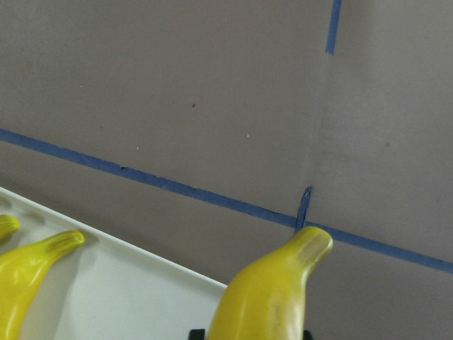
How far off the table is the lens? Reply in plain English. The camera is 27.6cm above the table.
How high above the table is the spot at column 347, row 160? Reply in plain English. The spot at column 347, row 160 is 0.0cm above the table.
